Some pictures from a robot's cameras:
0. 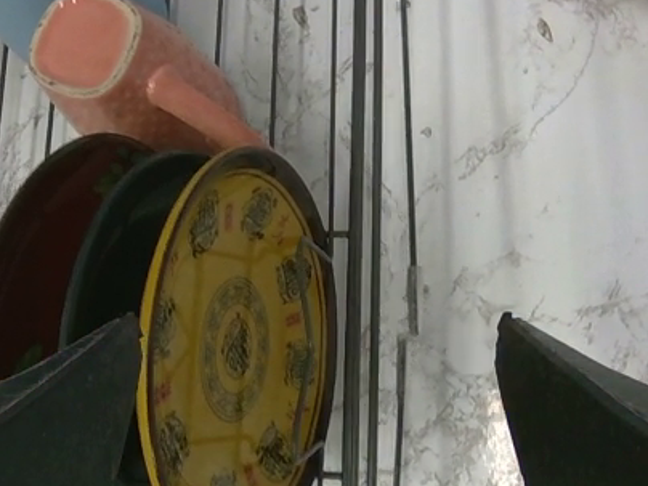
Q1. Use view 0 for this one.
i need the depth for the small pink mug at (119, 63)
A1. 229mm

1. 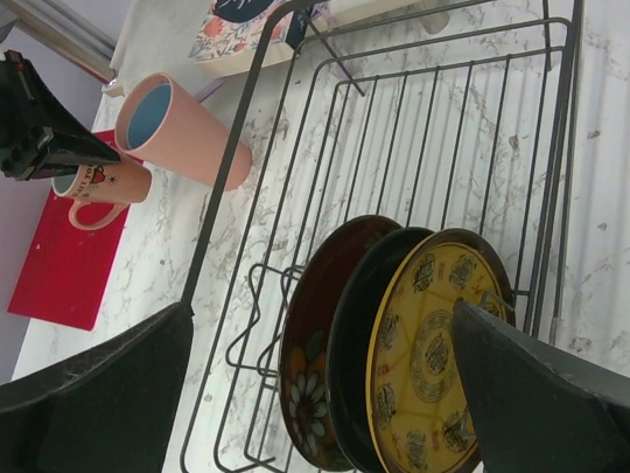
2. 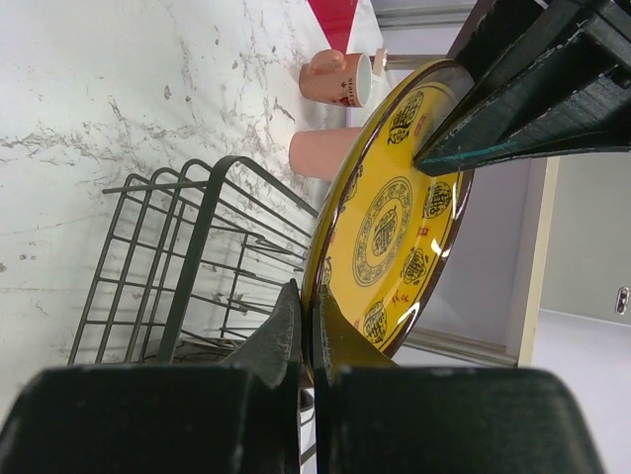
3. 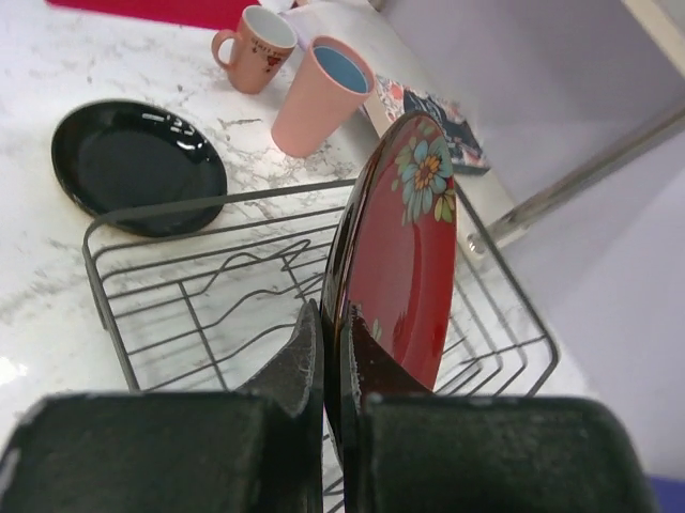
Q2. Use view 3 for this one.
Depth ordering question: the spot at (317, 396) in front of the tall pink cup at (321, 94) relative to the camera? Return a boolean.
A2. true

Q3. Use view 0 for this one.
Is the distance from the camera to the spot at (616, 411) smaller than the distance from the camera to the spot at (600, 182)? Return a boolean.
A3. true

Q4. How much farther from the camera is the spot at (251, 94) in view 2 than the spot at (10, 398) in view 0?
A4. 337mm

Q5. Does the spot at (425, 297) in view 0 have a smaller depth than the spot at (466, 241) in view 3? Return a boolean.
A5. true

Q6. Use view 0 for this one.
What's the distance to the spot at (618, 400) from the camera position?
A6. 94mm

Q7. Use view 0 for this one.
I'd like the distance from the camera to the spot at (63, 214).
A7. 194mm

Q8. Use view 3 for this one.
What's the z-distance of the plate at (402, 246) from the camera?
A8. 200mm

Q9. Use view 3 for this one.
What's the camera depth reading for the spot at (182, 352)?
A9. 346mm

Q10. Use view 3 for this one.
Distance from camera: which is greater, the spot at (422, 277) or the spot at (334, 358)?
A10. the spot at (422, 277)

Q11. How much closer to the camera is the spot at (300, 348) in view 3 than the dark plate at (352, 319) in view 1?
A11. 129mm

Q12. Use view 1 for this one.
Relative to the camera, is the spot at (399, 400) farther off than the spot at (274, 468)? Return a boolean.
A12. false

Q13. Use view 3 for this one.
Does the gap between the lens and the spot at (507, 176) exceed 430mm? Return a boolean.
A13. true

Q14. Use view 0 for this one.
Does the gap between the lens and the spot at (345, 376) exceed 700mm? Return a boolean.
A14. false

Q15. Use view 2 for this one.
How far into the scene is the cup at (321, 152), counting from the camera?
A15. 512mm

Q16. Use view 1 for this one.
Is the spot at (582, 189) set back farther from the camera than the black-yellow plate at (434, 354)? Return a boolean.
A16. true

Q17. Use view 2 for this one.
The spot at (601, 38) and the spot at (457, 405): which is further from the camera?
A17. the spot at (601, 38)

